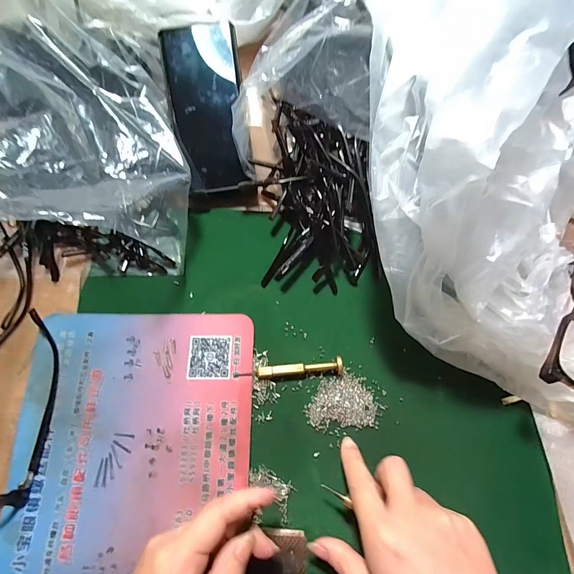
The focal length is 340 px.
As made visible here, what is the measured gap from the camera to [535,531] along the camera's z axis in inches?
10.68

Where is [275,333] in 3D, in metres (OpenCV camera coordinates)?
(-0.010, 0.043, 0.318)

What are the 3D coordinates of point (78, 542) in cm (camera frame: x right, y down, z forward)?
(-16.2, 19.9, 26.3)

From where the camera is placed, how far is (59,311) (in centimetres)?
32.9

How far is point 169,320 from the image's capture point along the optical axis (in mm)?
326

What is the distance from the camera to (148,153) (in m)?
0.29

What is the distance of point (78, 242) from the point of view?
1.125 feet

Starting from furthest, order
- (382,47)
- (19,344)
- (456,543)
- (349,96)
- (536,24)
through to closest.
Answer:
(19,344) → (349,96) → (382,47) → (456,543) → (536,24)

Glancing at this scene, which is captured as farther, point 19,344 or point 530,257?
point 19,344

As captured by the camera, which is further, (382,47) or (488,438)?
(488,438)

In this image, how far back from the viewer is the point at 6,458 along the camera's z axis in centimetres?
28.5

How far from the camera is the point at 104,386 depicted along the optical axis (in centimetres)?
30.1

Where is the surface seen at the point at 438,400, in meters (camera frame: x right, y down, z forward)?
(0.135, 0.101, 0.302)

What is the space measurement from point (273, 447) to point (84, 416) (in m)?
0.17

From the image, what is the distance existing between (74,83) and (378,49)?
25.3 cm

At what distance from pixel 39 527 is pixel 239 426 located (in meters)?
0.17

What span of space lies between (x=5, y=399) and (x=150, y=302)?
0.15 metres

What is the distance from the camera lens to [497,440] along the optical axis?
0.29m

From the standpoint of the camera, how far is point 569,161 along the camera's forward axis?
26.5cm

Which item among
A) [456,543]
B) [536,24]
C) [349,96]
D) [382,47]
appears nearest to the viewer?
[536,24]

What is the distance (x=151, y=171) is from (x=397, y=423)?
30.4cm

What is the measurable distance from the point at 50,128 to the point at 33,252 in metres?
0.14
